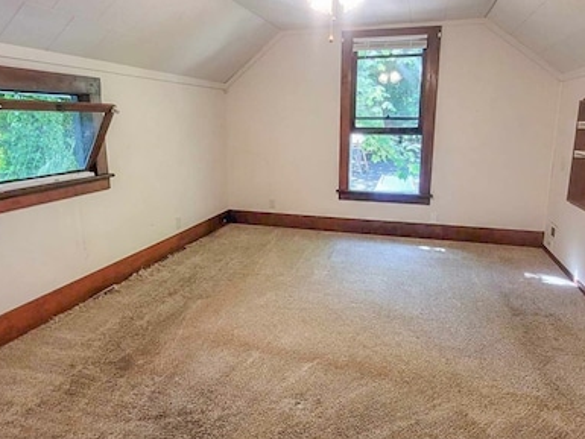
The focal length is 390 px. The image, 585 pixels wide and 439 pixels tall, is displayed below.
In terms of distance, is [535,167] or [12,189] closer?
[12,189]

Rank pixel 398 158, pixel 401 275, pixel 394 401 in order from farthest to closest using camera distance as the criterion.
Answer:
1. pixel 398 158
2. pixel 401 275
3. pixel 394 401

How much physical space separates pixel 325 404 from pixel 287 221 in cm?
322

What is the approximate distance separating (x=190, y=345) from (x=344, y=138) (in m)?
2.97

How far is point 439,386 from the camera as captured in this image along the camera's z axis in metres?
2.11

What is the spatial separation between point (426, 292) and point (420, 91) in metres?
2.30

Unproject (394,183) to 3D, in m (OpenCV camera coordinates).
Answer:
(1.22, -0.45, 4.61)

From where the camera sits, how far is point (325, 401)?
2020 mm

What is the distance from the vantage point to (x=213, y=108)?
15.5 ft

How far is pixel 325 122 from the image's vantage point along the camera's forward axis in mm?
4627

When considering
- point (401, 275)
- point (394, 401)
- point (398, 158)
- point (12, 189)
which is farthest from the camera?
point (398, 158)

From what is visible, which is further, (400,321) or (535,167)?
(535,167)

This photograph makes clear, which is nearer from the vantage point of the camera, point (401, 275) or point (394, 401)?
point (394, 401)

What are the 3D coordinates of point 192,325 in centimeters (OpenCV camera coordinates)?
(-67, 71, 276)

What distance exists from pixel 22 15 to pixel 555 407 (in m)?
3.54

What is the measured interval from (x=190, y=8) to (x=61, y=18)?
0.99 m

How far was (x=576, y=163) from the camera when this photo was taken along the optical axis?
136 inches

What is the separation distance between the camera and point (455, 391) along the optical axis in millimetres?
2069

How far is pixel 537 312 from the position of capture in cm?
285

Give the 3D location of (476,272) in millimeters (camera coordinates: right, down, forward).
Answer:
(1685, 469, 3573)

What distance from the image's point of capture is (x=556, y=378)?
213 cm

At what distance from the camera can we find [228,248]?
4.32 metres

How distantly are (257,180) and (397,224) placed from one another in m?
1.85
